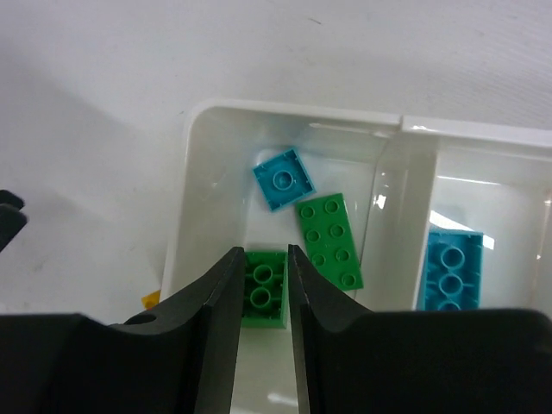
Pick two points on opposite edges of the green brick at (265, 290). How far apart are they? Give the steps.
Physical size ~ 4.9 cm
Endpoints: (264, 327), (267, 251)
Size in pixels = sqrt((267 - 264)**2 + (327 - 251)**2) = 76 px
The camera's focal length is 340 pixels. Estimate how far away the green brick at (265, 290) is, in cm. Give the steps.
Depth = focal length * physical size / size in pixels = 340 * 4.9 / 76 = 21.9 cm
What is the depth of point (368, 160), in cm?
22.4
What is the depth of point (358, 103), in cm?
23.1
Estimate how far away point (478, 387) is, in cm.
2.9
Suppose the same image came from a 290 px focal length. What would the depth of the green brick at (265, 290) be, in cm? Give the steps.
Depth = focal length * physical size / size in pixels = 290 * 4.9 / 76 = 18.7 cm
